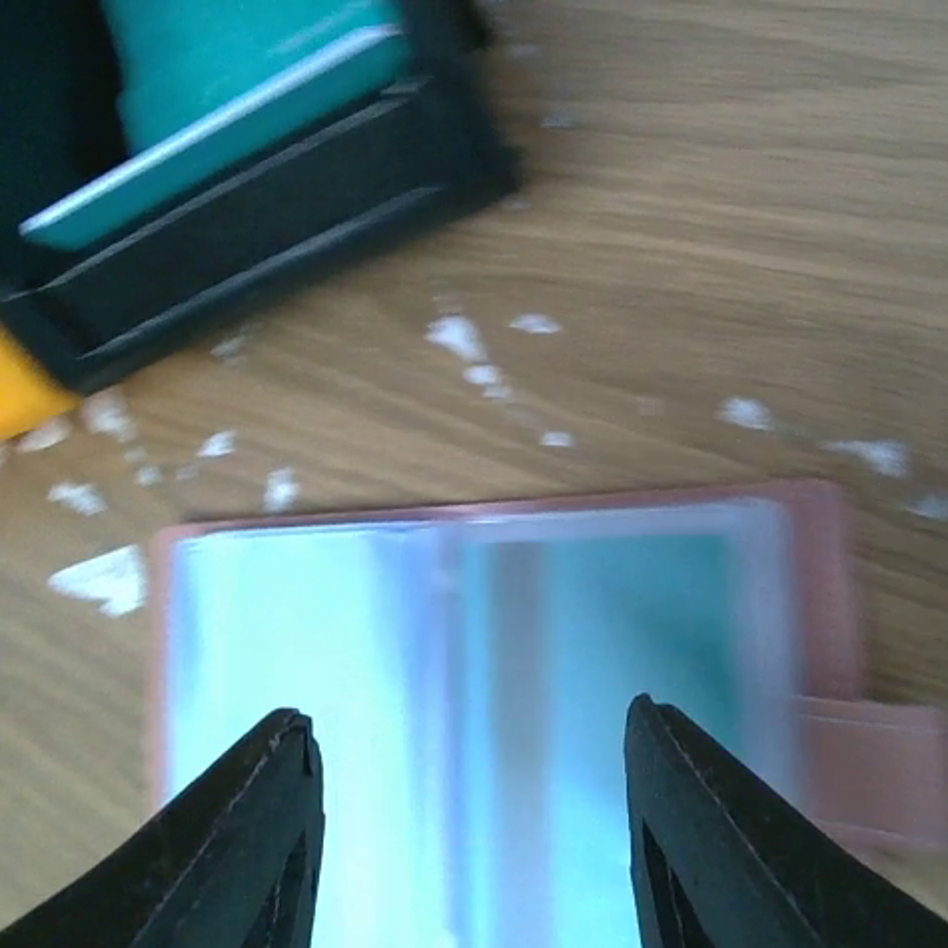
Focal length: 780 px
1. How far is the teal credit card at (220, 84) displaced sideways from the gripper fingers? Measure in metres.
0.06 m to the left
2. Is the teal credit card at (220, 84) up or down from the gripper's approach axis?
up
